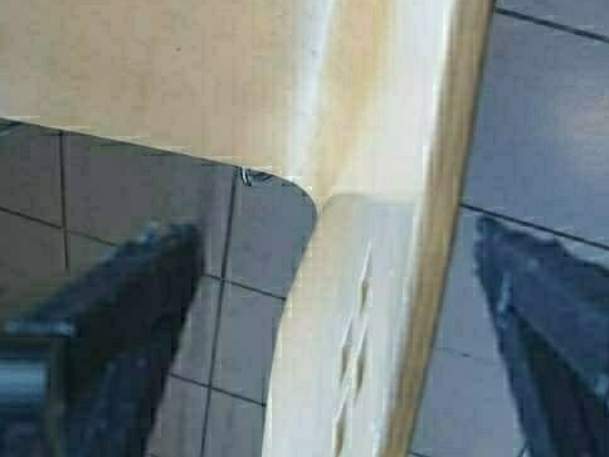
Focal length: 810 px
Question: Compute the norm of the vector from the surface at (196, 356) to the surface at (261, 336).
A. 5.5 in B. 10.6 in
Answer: A

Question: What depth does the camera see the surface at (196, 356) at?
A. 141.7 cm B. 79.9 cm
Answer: A

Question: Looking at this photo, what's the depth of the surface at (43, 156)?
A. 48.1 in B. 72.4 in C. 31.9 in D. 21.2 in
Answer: A

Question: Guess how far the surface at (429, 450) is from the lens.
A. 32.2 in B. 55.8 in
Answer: B

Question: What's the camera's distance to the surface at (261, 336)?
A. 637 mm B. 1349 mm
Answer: B

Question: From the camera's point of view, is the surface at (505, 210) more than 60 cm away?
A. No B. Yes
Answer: B

